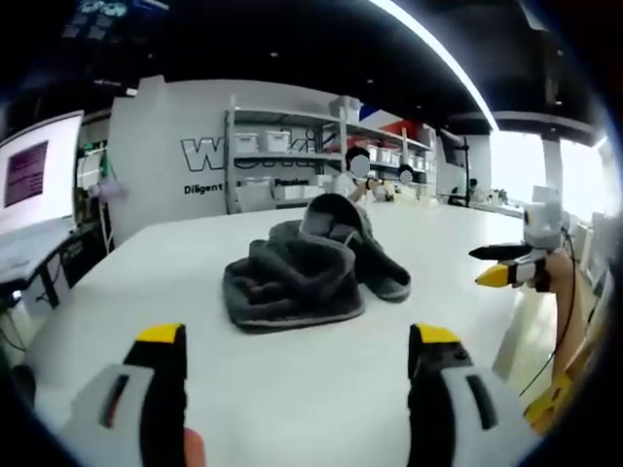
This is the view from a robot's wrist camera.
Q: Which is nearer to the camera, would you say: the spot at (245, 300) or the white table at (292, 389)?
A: The white table at (292, 389)
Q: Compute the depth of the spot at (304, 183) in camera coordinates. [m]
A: 3.123 metres
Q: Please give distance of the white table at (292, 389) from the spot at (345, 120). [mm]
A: 2954 millimetres
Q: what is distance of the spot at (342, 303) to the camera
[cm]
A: 25.0 centimetres
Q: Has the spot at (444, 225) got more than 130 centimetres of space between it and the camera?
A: No
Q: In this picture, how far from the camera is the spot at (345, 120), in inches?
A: 98.1 inches
